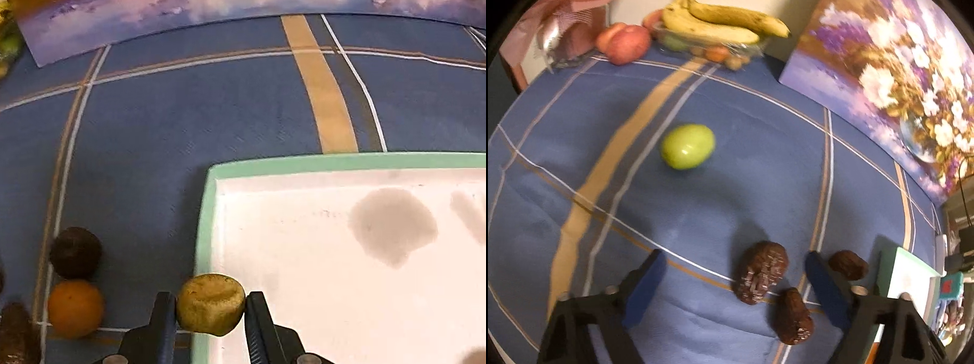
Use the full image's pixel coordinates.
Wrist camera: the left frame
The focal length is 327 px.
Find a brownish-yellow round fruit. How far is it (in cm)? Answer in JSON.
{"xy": [209, 305], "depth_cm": 10.8}
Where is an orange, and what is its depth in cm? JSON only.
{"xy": [76, 308], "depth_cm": 16.9}
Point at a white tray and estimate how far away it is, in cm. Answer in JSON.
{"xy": [204, 225], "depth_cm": 17.2}
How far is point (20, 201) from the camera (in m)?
0.241
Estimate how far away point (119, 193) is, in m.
0.223
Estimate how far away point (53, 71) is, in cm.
32.0
